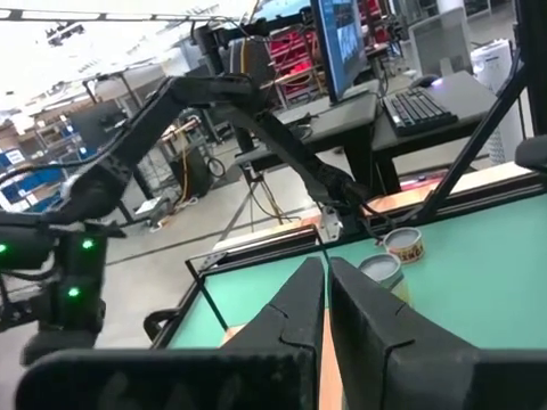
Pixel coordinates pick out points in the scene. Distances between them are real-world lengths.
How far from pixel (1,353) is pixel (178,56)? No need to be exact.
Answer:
3975mm
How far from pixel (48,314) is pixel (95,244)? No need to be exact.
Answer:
93mm
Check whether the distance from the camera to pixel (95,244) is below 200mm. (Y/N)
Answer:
N
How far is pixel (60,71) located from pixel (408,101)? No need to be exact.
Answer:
5124mm
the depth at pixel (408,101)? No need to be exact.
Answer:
1181mm
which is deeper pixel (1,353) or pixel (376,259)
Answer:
pixel (1,353)
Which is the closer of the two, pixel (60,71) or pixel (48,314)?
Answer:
pixel (48,314)
